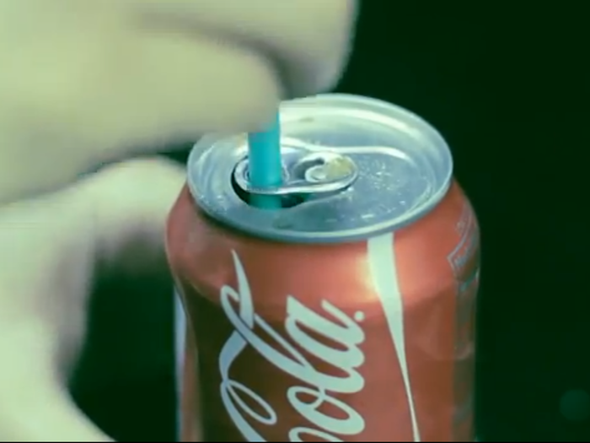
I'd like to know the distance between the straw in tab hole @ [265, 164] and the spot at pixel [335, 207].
~0.7 inches

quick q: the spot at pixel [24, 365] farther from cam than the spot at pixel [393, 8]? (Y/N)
N

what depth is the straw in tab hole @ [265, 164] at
~11.6 inches

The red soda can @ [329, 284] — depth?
~11.5 inches

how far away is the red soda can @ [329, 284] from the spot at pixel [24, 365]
~2.5 inches

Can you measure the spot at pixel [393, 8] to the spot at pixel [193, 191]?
~2.8 inches

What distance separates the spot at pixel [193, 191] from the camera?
~11.9 inches

